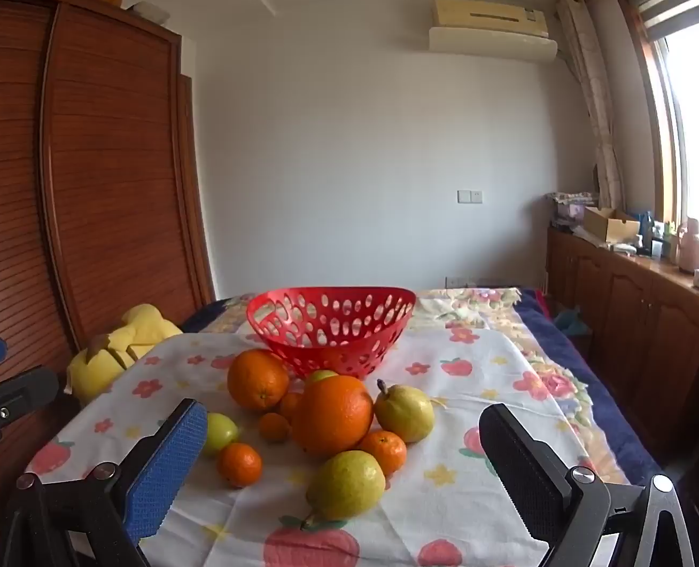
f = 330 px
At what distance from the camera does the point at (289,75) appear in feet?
Maybe 6 feet.
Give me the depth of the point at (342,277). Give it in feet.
Looks like 8 feet.
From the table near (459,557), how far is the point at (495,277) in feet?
About 7 feet, straight-line.
